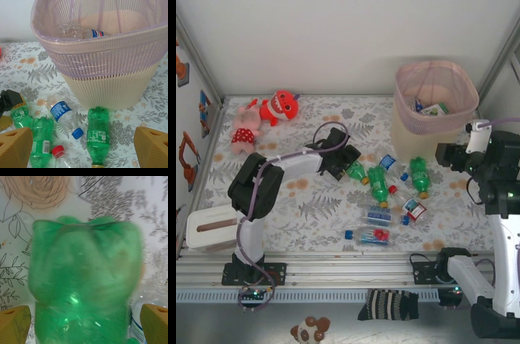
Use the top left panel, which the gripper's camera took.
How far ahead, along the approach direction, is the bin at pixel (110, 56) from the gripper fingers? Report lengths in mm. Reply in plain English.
For the fingertips to be even with the bin at pixel (110, 56), the arm must advance 132 millimeters.
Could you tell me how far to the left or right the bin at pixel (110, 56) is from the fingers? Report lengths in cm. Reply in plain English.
The side offset from the fingertips to the bin at pixel (110, 56) works out to 4.1 centimeters right.
